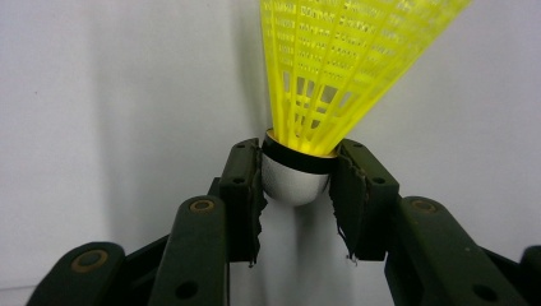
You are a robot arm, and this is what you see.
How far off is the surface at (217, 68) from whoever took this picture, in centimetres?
12.0 cm
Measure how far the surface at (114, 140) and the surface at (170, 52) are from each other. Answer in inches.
1.8 in
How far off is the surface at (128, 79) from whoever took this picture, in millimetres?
121 mm
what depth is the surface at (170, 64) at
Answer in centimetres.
12.1 cm
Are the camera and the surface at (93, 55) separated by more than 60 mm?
Yes
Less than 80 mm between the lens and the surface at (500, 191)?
No
